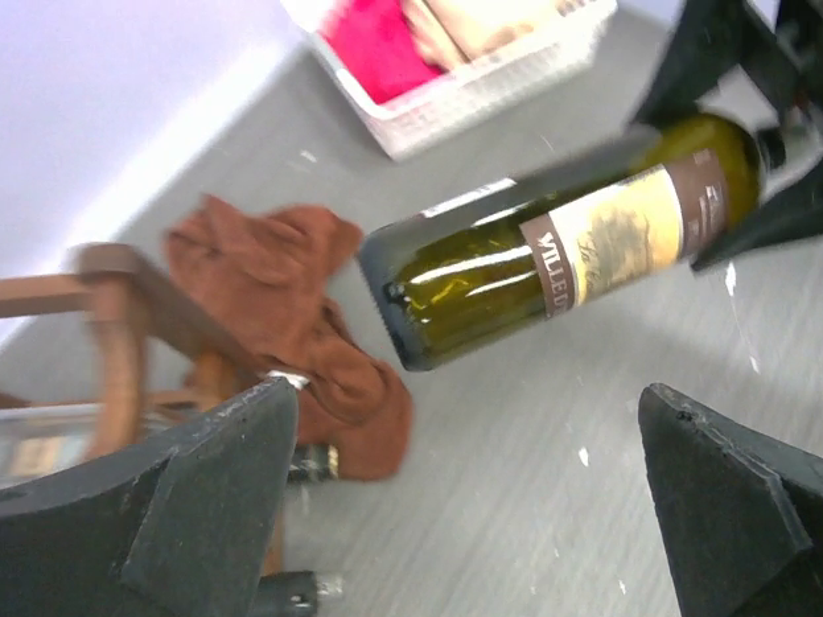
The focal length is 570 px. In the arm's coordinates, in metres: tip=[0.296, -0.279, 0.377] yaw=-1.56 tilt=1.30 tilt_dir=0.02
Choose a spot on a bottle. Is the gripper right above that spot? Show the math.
Bottle: pixel (535, 243)
Going straight down, the gripper lands at: (478, 522)
Offset right in the image ≈ 0.027 m
Offset up in the image ≈ 0.090 m
Image right, in the arm's axes = (cos(yaw), sin(yaw)) = (cos(-1.56), sin(-1.56)) = (0.011, -1.000)
Image up, in the arm's axes = (-sin(yaw), cos(yaw)) = (1.000, 0.011)
Move = offset right · image right + offset up · image up = 0.027 · (0.011, -1.000) + 0.090 · (1.000, 0.011) = (0.090, -0.026) m
Target = tip + move = (0.296, -0.279) + (0.090, -0.026) = (0.386, -0.305) m
Distance to move = √(0.090² + (-0.026)²) = 0.094 m
Lined up (within 0.02 m)? 0.094 ≥ 0.02, so no
